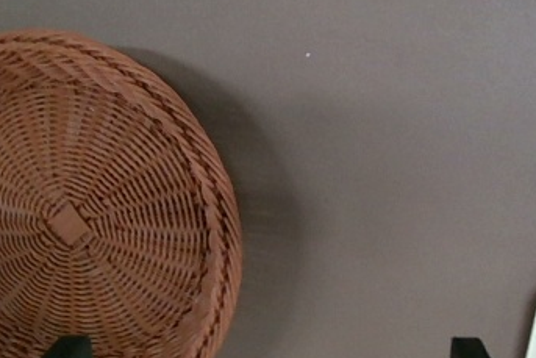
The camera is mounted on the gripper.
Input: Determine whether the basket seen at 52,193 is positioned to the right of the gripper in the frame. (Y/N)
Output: N
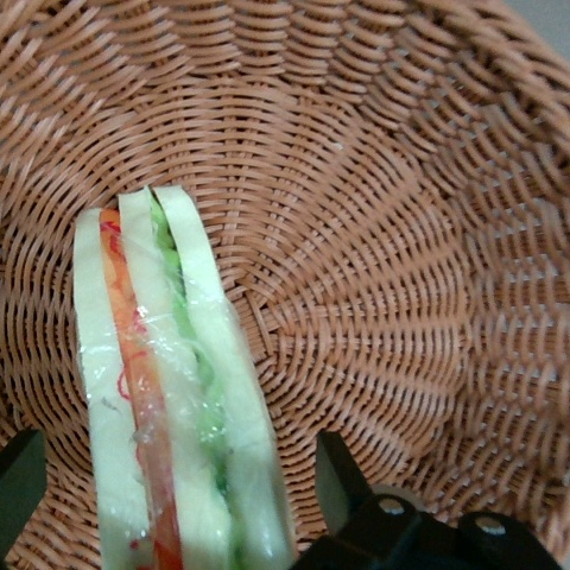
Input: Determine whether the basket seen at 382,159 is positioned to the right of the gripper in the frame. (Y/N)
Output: Y
